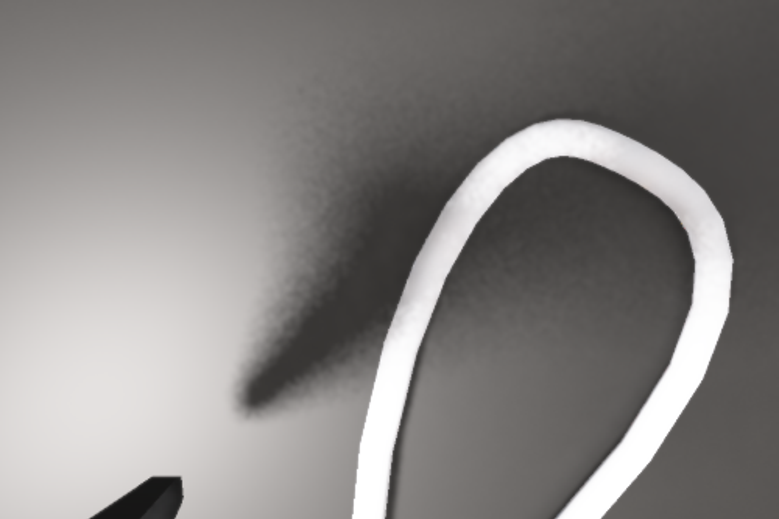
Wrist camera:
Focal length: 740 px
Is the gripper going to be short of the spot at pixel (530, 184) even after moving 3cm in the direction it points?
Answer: No.
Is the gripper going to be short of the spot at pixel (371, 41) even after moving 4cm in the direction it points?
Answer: No.
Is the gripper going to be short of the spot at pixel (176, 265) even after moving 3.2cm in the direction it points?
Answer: No.
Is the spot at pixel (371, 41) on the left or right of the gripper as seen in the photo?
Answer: Left.
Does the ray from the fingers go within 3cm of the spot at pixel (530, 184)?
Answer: No.
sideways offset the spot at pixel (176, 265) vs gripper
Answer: Left by 5.8cm.
